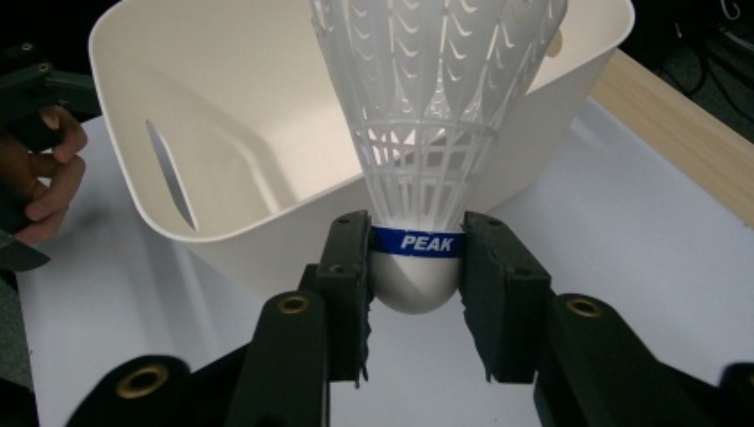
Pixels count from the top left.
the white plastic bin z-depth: 32.0 centimetres
